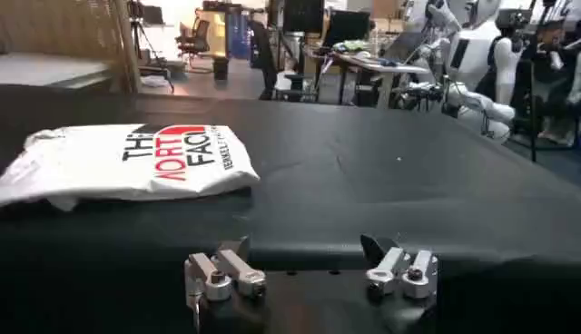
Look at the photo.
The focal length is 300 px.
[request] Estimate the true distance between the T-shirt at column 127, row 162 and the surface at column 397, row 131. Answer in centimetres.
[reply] 51.8 cm
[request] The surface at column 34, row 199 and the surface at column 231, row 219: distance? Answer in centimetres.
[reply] 19.7 cm
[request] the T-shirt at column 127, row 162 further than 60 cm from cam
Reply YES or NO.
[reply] NO
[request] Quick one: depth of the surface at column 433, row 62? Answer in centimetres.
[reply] 202.7 cm
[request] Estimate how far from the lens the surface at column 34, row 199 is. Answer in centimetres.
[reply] 29.2 cm
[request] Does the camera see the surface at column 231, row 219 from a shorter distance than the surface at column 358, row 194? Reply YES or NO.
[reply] YES
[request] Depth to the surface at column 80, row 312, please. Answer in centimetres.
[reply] 27.4 cm
